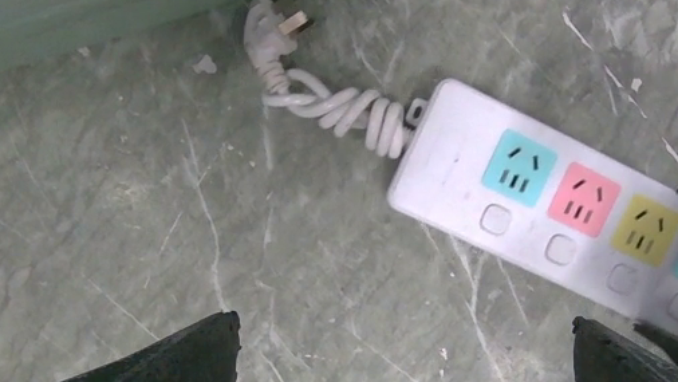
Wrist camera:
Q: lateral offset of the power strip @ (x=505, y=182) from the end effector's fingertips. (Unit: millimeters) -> 49 right
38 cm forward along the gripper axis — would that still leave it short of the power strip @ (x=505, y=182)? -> No
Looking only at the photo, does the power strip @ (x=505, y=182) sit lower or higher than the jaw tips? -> Higher
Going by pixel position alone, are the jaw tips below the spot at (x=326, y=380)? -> No
